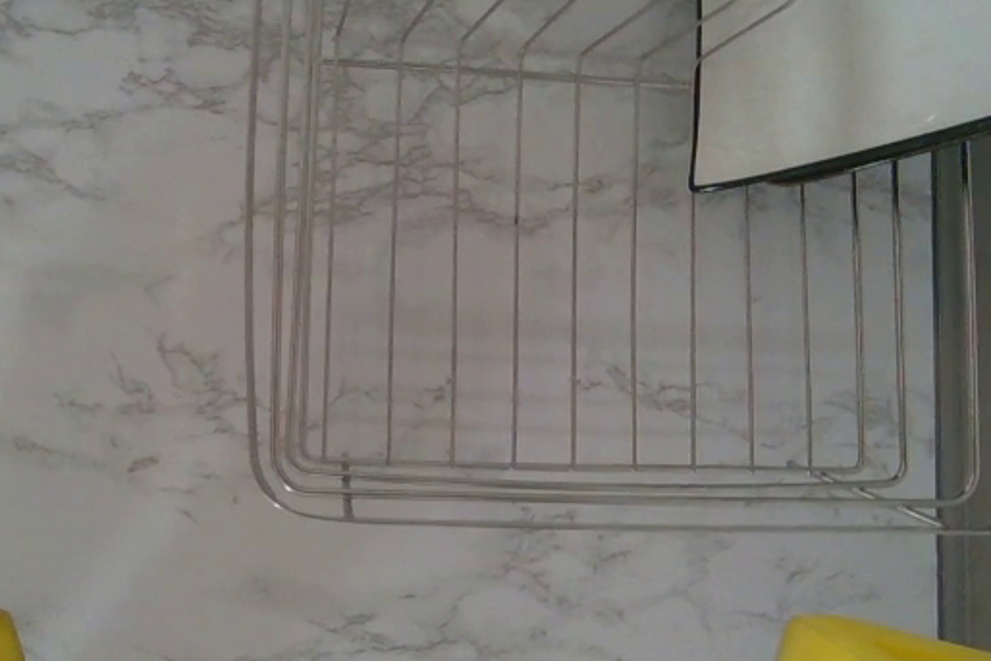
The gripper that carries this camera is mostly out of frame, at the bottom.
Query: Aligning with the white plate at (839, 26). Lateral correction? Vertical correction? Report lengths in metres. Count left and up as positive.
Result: -0.176, +0.068
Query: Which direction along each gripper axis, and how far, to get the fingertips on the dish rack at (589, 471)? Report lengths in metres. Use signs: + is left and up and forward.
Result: -0.096, -0.143, +0.261
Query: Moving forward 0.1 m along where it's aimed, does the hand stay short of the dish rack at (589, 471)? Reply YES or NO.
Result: YES.
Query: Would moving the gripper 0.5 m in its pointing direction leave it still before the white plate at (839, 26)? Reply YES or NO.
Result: NO.
